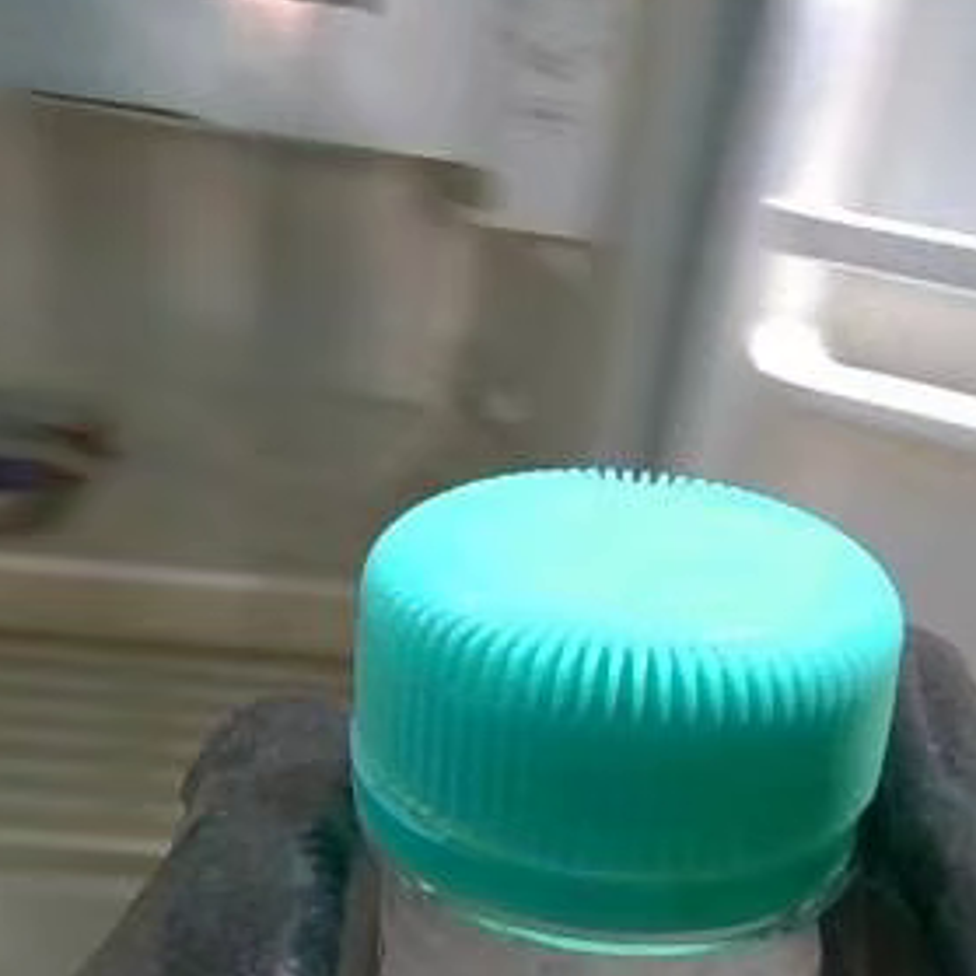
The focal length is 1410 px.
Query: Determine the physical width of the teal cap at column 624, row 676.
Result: In reality, the teal cap at column 624, row 676 is 2.8 centimetres wide.
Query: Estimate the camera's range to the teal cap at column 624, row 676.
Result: The teal cap at column 624, row 676 appears at a camera distance of 6.6 centimetres.
